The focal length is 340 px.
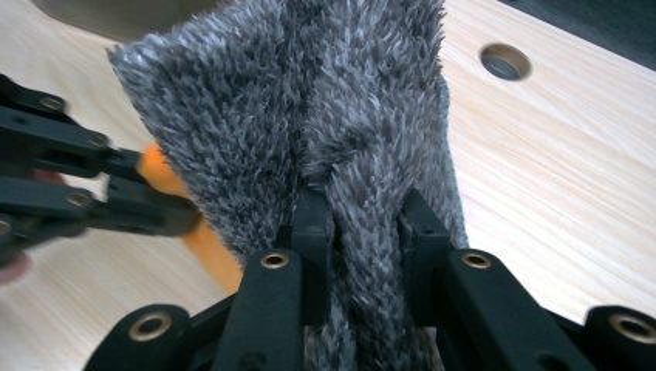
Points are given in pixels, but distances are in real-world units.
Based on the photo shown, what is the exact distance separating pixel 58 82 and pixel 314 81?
289 millimetres

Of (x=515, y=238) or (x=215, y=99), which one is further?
(x=515, y=238)

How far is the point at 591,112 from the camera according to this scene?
297mm

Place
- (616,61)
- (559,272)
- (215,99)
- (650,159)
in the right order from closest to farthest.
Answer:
1. (215,99)
2. (559,272)
3. (650,159)
4. (616,61)

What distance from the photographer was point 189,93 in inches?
3.08

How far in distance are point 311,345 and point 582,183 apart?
0.277 m

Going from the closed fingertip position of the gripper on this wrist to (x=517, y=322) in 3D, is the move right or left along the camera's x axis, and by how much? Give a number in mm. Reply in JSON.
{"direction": "right", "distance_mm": 21}

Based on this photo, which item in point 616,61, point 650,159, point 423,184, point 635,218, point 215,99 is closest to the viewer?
point 215,99

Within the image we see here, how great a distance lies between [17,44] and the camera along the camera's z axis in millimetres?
289

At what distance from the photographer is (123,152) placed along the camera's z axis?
142mm

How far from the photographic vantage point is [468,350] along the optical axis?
61mm

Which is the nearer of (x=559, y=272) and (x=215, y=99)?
(x=215, y=99)

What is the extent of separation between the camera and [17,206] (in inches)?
4.24

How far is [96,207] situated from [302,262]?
0.318 feet

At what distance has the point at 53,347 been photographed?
0.189 m

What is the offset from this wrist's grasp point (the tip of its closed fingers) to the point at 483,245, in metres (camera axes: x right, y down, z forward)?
(0.100, 0.035, 0.121)

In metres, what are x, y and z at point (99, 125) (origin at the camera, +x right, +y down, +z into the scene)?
(-0.175, -0.046, 0.257)

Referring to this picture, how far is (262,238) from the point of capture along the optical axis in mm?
93

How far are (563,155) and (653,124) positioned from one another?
3.95 inches

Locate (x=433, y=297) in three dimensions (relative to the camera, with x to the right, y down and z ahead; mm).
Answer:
(25, 26, 77)

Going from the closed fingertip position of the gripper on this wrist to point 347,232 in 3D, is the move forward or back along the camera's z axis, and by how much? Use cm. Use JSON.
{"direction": "back", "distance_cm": 3.1}

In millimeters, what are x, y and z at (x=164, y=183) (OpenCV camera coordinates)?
(-59, -1, 122)

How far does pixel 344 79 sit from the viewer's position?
86mm

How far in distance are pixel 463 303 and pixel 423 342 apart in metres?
0.026

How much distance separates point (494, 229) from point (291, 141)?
0.660 ft

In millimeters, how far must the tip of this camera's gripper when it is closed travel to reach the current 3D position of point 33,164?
131
